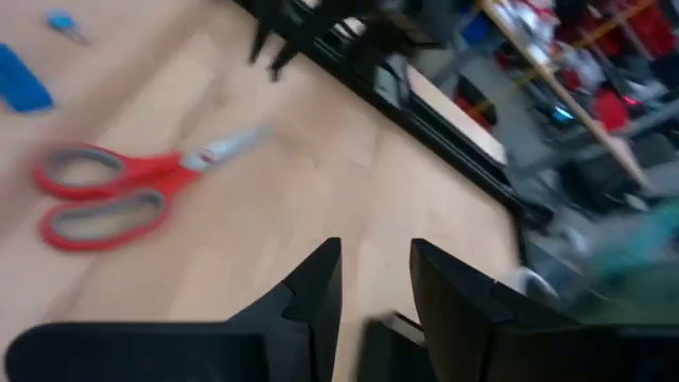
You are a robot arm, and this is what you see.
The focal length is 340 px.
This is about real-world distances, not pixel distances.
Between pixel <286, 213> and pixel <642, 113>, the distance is 4739 millimetres.
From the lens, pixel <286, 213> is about 304 millimetres away.
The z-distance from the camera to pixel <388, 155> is 443 millimetres.
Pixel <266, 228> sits 285 millimetres from the camera.
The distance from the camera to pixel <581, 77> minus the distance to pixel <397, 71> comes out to 1644 millimetres.
